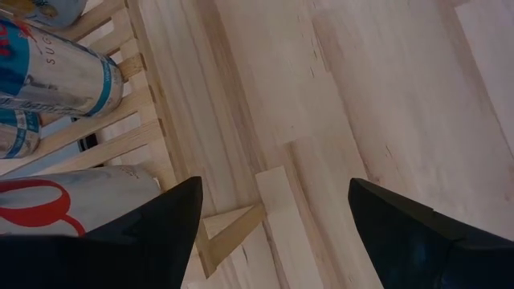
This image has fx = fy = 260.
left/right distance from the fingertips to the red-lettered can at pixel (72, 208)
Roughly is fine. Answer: 10 centimeters to the left
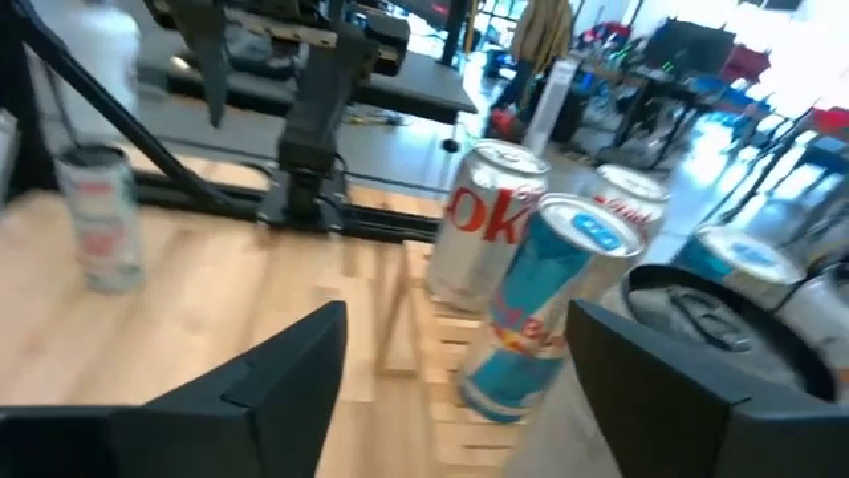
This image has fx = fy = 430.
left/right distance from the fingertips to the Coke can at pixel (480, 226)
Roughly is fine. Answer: 3 centimeters to the right
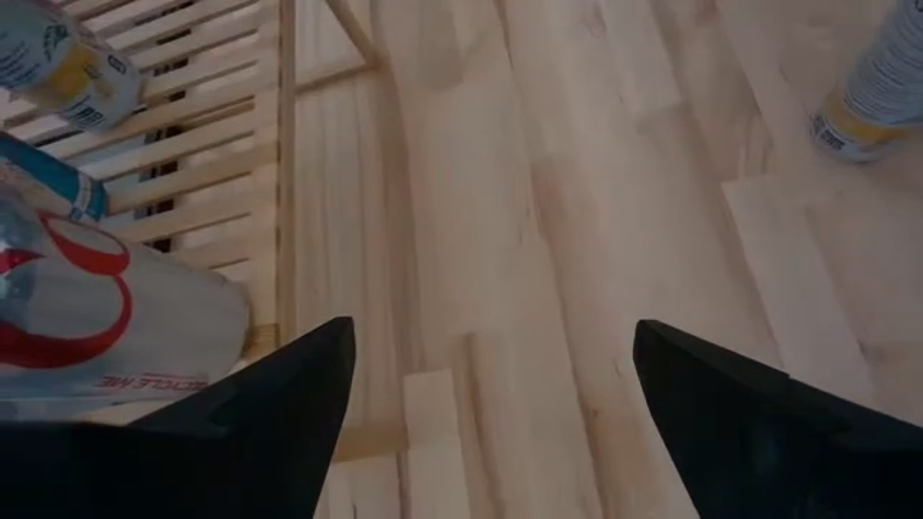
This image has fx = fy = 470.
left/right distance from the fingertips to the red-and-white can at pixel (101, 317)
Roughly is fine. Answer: 13 centimeters to the left
